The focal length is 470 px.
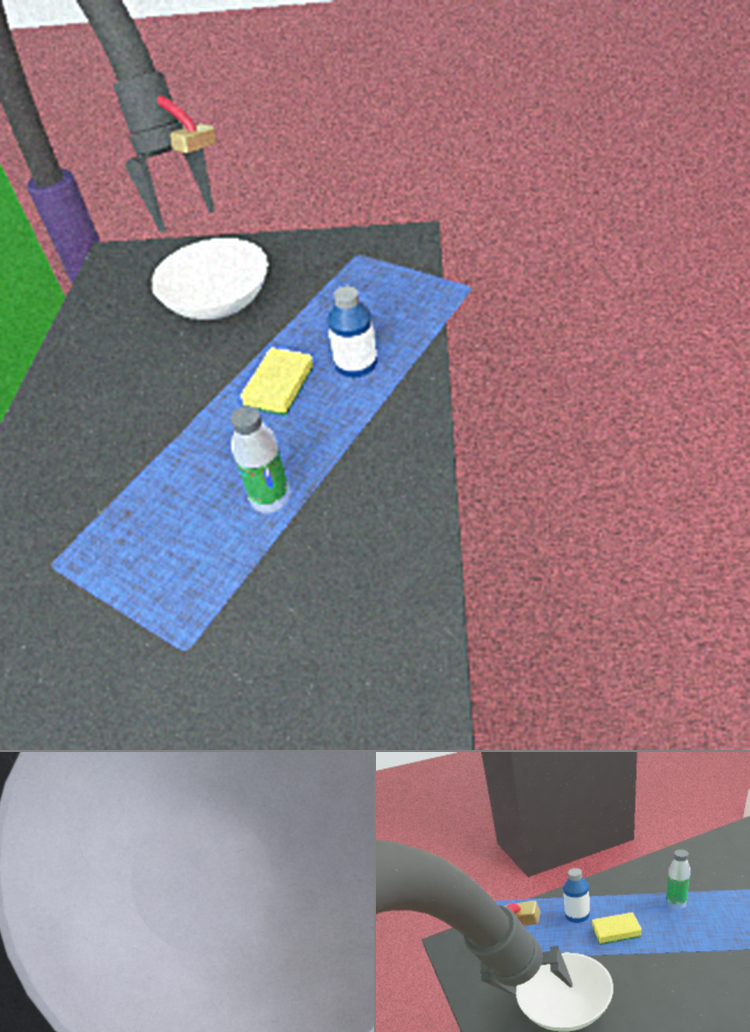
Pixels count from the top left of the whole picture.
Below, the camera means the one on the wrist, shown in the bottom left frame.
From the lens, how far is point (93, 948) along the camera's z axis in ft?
0.67

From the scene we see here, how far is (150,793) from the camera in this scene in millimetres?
223

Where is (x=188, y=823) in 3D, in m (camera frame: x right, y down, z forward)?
(0.001, -0.033, 0.229)

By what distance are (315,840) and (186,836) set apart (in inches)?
2.48

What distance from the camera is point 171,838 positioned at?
0.23m

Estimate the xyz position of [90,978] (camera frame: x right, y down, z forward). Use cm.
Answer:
(-4.0, 3.6, 19.4)

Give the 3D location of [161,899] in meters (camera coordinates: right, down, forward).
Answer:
(-0.012, 0.003, 0.223)

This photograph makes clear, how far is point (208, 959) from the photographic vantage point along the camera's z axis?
0.23 m

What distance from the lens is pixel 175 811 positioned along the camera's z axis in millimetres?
228

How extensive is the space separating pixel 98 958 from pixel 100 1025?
3.2cm

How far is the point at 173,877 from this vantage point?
22.5 centimetres

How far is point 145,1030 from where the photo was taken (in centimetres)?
19.3

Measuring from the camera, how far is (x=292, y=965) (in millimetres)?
224

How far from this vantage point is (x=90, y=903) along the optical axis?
21.0 cm
